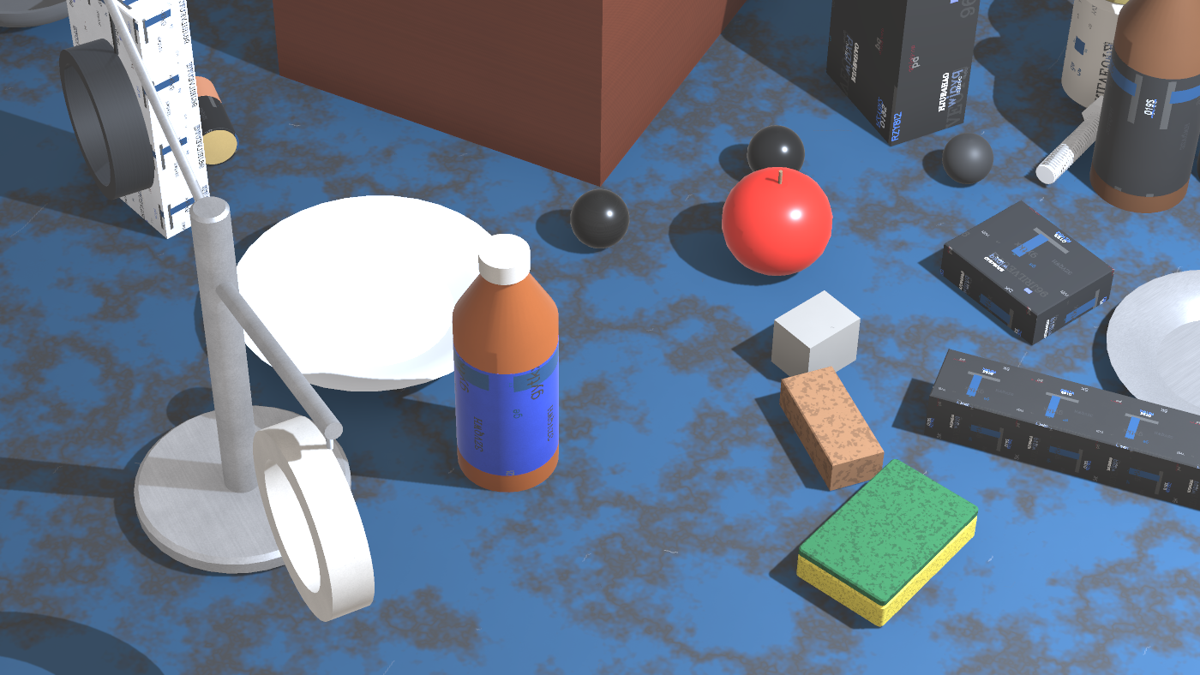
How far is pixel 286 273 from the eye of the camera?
1792 mm

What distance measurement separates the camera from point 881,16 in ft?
6.089

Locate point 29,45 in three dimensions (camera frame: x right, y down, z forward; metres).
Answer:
(-0.416, -0.213, 1.977)

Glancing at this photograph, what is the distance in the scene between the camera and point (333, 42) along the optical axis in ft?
6.253

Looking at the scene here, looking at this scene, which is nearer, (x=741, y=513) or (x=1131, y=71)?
(x=741, y=513)

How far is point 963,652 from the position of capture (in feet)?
5.188

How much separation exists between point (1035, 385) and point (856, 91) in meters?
0.328

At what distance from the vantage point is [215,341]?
1.557 meters

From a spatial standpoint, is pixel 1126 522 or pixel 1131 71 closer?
pixel 1126 522

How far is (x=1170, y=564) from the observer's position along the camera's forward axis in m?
1.632

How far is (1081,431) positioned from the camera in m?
1.659

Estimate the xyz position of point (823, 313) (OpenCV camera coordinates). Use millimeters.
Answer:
(142, -16, 1730)

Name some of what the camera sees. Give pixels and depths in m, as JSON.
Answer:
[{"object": "bolt", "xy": [1071, 146], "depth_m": 1.879}, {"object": "box", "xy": [831, 427], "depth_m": 1.676}]

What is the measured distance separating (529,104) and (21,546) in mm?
469

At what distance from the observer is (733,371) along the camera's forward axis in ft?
5.724

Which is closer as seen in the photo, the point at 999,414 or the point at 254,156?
the point at 999,414

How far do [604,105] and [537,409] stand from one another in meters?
0.286

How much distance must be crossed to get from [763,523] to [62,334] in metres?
0.477
